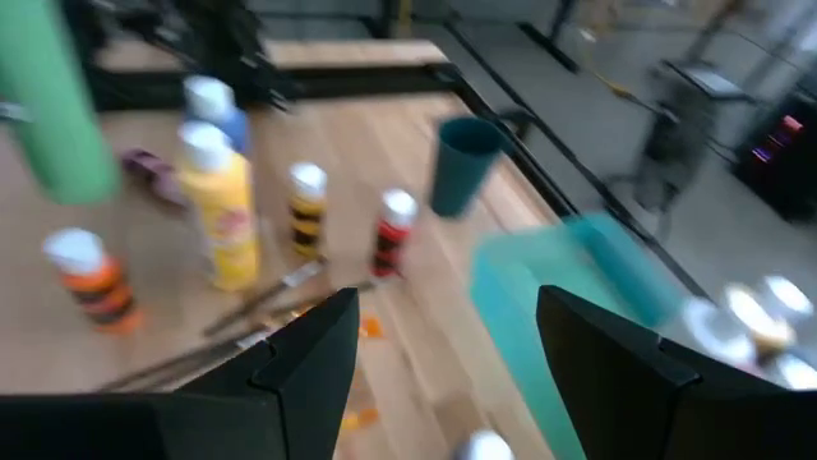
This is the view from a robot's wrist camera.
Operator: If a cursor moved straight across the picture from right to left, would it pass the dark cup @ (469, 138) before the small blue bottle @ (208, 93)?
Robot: yes
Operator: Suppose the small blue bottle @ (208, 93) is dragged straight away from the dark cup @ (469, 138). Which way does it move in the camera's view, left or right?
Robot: left
